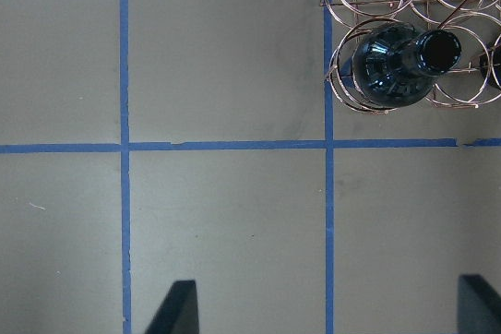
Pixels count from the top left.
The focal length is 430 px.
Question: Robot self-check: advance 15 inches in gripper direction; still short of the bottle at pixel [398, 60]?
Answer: no

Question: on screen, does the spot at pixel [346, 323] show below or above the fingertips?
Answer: below

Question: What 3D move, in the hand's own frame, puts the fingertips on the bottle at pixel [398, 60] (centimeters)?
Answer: 6.5 centimeters right, 9.6 centimeters up and 16.3 centimeters forward

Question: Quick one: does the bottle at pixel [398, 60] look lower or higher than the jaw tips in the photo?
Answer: higher

